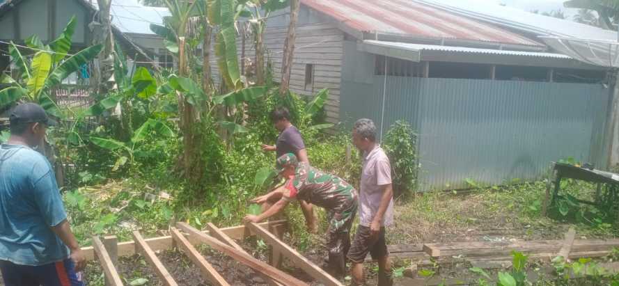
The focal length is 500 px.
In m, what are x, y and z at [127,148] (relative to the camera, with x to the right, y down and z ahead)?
(-2.90, 0.09, 7.96)

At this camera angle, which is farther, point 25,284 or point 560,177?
point 560,177

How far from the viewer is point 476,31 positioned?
10.9m

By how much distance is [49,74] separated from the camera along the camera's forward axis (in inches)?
307

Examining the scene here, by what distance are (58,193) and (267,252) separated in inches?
117

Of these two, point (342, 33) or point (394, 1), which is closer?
point (342, 33)

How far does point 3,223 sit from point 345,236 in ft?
10.2

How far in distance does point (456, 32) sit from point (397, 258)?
233 inches

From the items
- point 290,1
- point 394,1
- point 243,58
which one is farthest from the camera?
point 394,1

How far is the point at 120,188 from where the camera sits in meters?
7.90

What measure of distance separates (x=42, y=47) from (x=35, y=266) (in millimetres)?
6086

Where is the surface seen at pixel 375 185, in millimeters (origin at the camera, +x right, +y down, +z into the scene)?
(619, 397, 4680)

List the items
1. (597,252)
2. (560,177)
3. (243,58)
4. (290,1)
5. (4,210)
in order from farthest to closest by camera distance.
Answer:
(243,58), (290,1), (560,177), (597,252), (4,210)

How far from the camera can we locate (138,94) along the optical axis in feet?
25.9

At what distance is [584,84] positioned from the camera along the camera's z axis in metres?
10.2

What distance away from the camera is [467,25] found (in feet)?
38.5

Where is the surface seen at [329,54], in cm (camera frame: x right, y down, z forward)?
(42, -184, 1044)

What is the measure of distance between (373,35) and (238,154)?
3.26m

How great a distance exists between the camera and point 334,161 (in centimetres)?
870

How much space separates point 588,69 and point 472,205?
4516 millimetres

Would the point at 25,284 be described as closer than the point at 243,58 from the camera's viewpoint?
Yes

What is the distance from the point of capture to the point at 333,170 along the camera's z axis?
866 cm

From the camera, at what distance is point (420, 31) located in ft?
31.8
